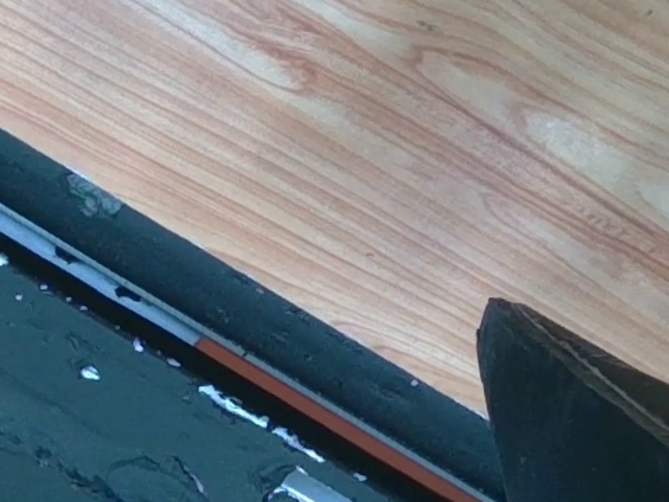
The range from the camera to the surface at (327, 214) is 217 mm.
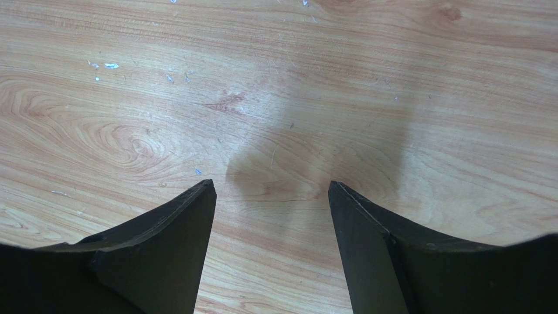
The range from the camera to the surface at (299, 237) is 164 mm.
